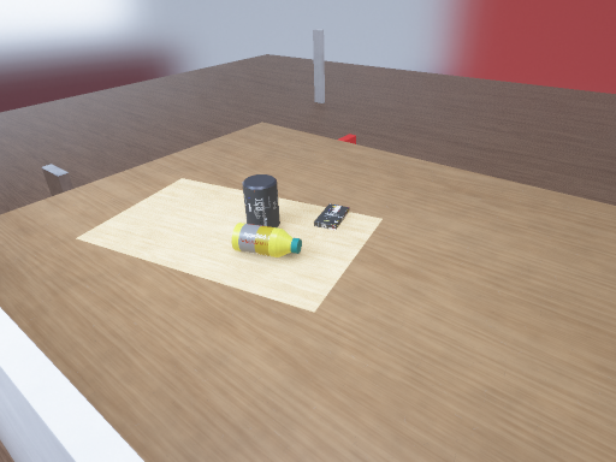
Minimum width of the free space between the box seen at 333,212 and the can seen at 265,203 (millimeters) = 76
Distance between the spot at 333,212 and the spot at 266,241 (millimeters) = 220
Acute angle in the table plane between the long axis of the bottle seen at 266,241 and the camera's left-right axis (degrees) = 19
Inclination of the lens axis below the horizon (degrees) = 31
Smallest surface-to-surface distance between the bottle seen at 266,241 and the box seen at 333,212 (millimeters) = 104
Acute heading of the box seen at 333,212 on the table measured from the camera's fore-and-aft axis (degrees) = 25
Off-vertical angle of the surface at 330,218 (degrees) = 89
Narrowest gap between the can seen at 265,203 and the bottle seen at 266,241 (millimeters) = 37
